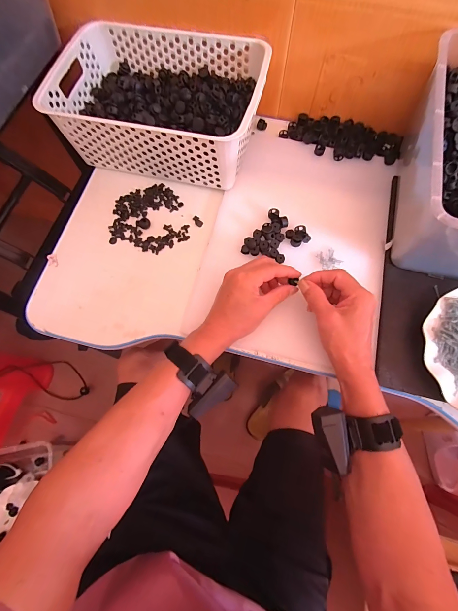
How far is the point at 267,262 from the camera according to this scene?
0.374 m

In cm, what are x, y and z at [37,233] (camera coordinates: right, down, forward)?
(-39.8, -15.0, 60.5)

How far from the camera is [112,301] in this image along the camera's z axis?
437mm

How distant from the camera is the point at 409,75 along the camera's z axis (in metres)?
0.431

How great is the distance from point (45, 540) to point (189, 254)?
0.358m

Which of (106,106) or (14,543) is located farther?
(106,106)

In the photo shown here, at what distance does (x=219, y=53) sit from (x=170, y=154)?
0.631 ft

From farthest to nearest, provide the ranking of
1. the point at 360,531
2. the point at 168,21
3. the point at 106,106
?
the point at 168,21
the point at 106,106
the point at 360,531

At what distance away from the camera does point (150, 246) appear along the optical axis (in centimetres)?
46.2

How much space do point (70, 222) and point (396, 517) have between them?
1.918 feet

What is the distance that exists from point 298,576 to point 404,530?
0.751 feet

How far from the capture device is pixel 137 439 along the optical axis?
0.994 ft

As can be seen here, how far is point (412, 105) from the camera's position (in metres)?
0.475

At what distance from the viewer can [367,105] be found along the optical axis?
49.0 cm

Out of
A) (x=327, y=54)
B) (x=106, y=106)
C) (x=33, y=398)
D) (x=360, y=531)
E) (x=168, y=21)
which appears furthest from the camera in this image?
(x=33, y=398)

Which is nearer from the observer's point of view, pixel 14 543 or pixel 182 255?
pixel 14 543

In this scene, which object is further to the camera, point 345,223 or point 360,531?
point 345,223

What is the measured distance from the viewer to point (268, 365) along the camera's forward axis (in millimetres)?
994

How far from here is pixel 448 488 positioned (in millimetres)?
901

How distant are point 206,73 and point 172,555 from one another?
726mm

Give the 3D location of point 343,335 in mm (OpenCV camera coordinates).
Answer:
(132, 35, 335)

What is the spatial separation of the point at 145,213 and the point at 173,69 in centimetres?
25.8

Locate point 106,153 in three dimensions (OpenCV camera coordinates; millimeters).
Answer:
(-197, -245, 470)
